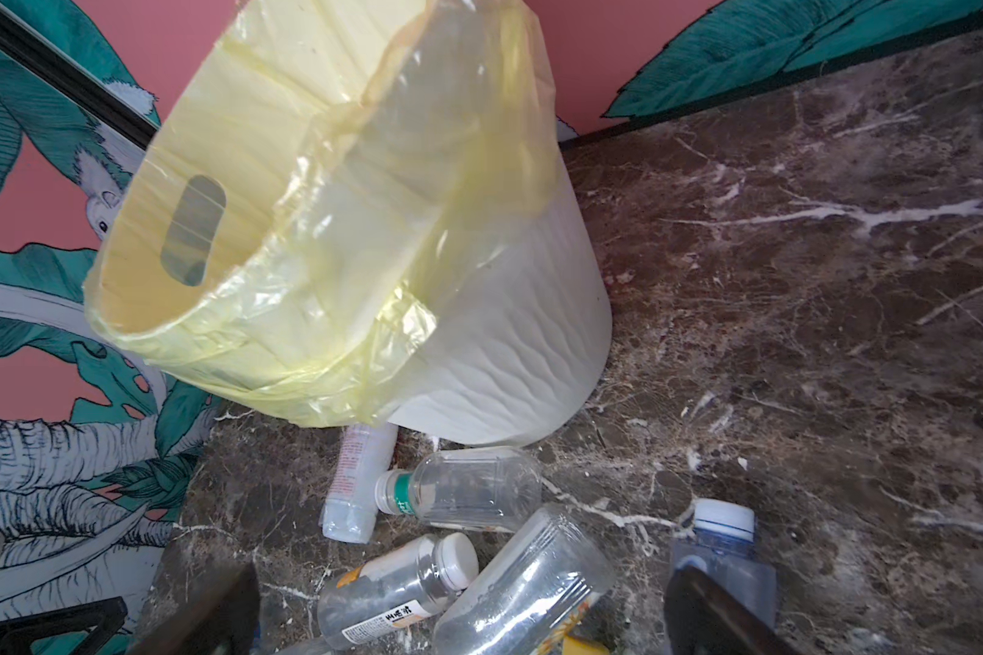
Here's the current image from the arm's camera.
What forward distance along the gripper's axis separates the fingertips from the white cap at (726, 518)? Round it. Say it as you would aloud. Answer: Twelve centimetres
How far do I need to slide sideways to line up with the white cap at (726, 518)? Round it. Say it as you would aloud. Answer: Right sixteen centimetres
